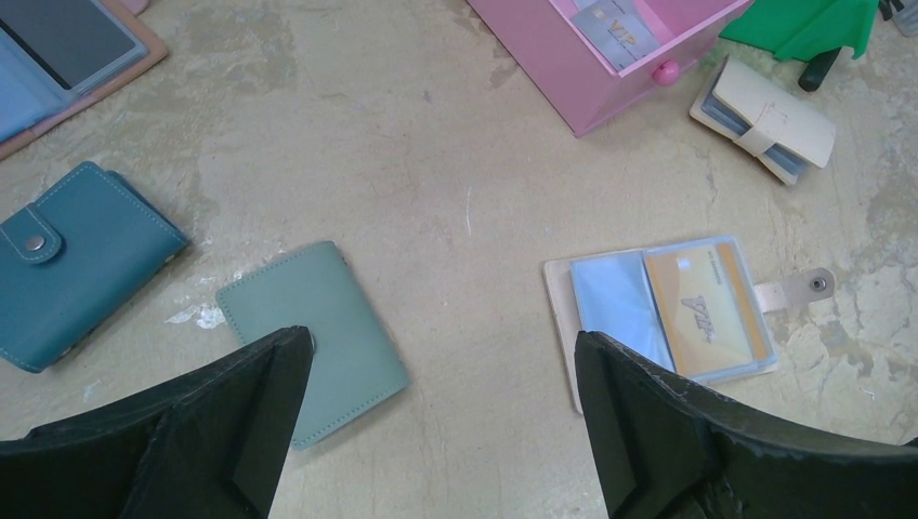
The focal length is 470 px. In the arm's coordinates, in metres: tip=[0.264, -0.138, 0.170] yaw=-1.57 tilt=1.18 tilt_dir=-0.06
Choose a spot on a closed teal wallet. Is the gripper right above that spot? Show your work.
Closed teal wallet: at (76, 265)
Going straight down, the gripper lands at: (419, 381)
Error right in the picture ≈ -0.199 m
Error up in the picture ≈ 0.059 m
Picture right, in the arm's axes = (cos(yaw), sin(yaw)) = (cos(-1.57), sin(-1.57)) = (0.001, -1.000)
Picture up, in the arm's axes = (-sin(yaw), cos(yaw)) = (1.000, 0.001)
Move = error right × picture right + error up × picture up = -0.199 × (0.001, -1.000) + 0.059 × (1.000, 0.001) = (0.059, 0.199) m
Target = tip + move = (0.264, -0.138) + (0.059, 0.199) = (0.323, 0.061) m
Length of the move = √(0.059² + 0.199²) = 0.208 m
Lined up (within 0.02 m)? 0.208 ≥ 0.02, so no
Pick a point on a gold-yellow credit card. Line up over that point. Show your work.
Gold-yellow credit card: at (707, 306)
Going straight down, the gripper lands at: (419, 381)
Error right in the picture ≈ 0.197 m
Error up in the picture ≈ 0.052 m
Picture right, in the arm's axes = (cos(yaw), sin(yaw)) = (cos(-1.57), sin(-1.57)) = (0.001, -1.000)
Picture up, in the arm's axes = (-sin(yaw), cos(yaw)) = (1.000, 0.001)
Move = error right × picture right + error up × picture up = 0.197 × (0.001, -1.000) + 0.052 × (1.000, 0.001) = (0.052, -0.197) m
Target = tip + move = (0.264, -0.138) + (0.052, -0.197) = (0.316, -0.335) m
Length of the move = √(0.052² + (-0.197)²) = 0.204 m
Lined up before the move (within 0.02 m)? 0.204 ≥ 0.02, so no
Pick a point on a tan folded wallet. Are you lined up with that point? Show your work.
Tan folded wallet: at (762, 120)
Going straight down, the gripper lands at: (419, 381)
Error right in the picture ≈ 0.258 m
Error up in the picture ≈ 0.198 m
Picture right, in the arm's axes = (cos(yaw), sin(yaw)) = (cos(-1.57), sin(-1.57)) = (0.001, -1.000)
Picture up, in the arm's axes = (-sin(yaw), cos(yaw)) = (1.000, 0.001)
Move = error right × picture right + error up × picture up = 0.258 × (0.001, -1.000) + 0.198 × (1.000, 0.001) = (0.198, -0.258) m
Target = tip + move = (0.264, -0.138) + (0.198, -0.258) = (0.462, -0.396) m
Length of the move = √(0.198² + (-0.258)²) = 0.325 m
Lined up (within 0.02 m)? 0.325 ≥ 0.02, so no
